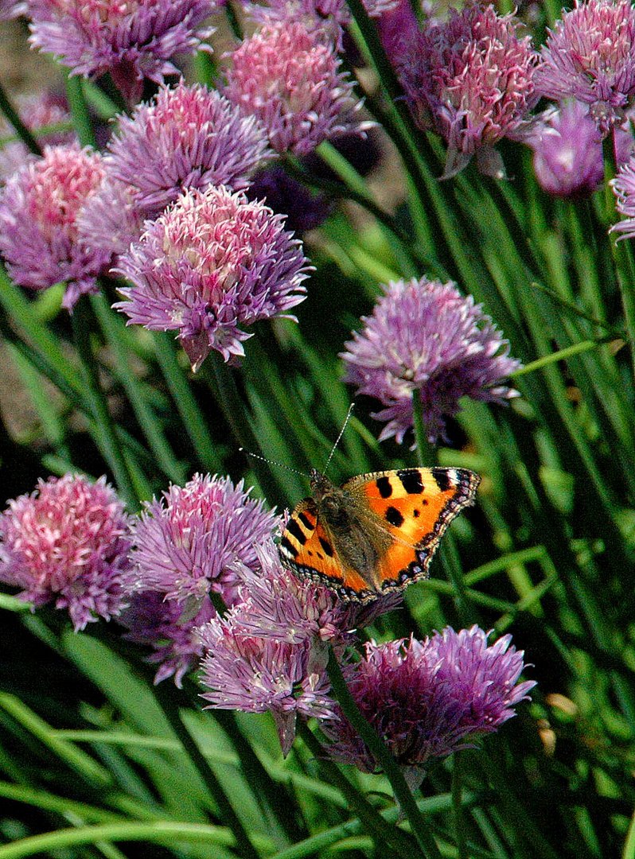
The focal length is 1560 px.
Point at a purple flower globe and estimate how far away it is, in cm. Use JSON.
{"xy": [429, 697], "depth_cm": 29.8}
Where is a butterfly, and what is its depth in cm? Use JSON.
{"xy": [374, 528], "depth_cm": 31.3}
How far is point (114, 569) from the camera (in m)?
0.350
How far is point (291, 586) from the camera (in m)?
0.282
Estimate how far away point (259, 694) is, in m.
0.285
